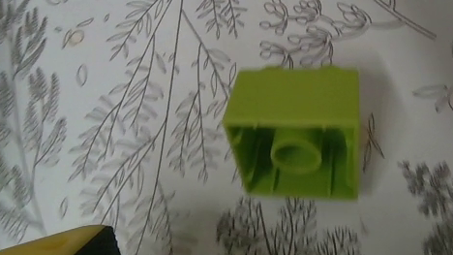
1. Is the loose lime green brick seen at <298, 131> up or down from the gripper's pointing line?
Up.
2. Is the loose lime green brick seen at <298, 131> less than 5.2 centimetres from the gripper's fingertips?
Yes.
